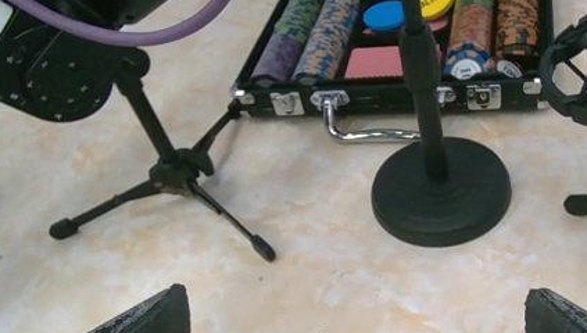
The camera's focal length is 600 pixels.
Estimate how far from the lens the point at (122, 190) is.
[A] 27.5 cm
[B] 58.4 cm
[B] 58.4 cm

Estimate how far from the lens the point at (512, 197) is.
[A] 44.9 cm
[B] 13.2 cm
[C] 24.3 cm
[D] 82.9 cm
[A] 44.9 cm

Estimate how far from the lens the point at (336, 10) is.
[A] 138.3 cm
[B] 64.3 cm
[B] 64.3 cm

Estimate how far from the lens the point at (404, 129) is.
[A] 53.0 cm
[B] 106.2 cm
[A] 53.0 cm

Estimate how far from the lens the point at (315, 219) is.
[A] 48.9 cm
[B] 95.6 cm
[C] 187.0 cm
[A] 48.9 cm

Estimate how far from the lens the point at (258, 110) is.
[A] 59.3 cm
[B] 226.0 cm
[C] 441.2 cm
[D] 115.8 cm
[A] 59.3 cm

